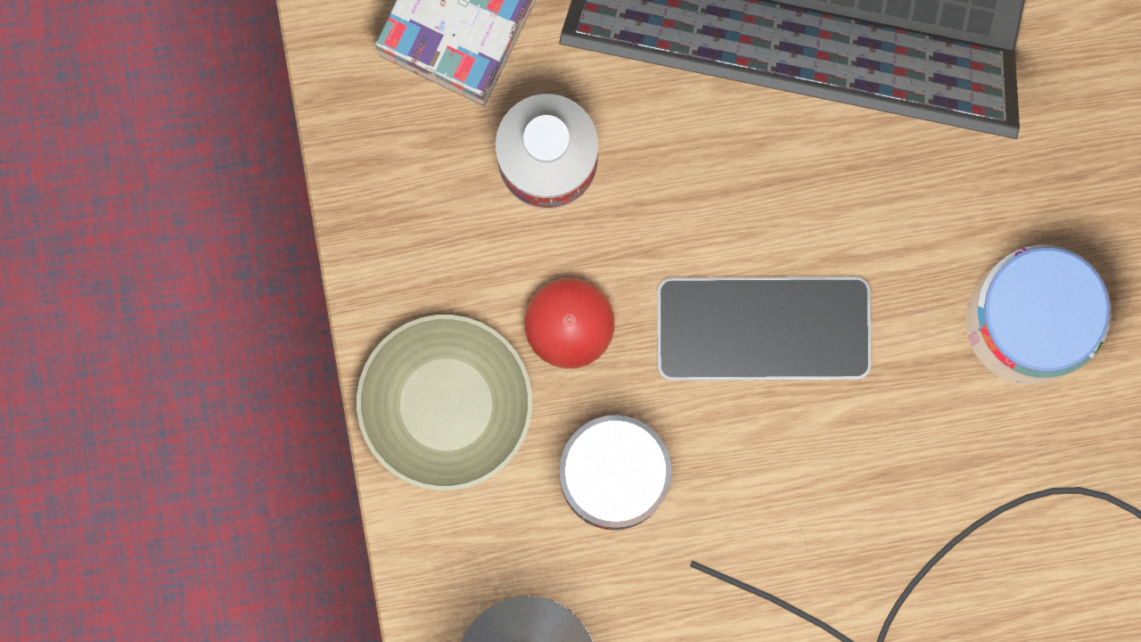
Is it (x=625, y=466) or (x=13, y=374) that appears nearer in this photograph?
(x=625, y=466)

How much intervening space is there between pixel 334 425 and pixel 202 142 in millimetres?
264

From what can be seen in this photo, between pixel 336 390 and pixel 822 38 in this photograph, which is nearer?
pixel 822 38

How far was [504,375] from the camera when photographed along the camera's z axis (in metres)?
2.829

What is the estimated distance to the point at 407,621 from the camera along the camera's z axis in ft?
9.292

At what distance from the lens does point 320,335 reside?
137.03 inches

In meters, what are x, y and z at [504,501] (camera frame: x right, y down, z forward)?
(-0.045, 0.123, 2.838)

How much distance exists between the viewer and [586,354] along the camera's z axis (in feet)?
9.179

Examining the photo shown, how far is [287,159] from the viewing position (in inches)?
137.42

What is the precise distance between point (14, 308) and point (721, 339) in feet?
2.826

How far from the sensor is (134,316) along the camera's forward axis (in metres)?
3.482

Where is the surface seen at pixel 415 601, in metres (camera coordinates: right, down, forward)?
(-0.106, 0.191, 2.833)

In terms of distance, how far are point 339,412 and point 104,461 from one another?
0.200m

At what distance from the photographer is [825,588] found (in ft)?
9.296

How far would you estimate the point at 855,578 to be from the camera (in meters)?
2.834

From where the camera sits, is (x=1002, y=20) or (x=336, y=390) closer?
(x=1002, y=20)

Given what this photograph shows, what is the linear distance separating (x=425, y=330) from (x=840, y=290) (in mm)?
285
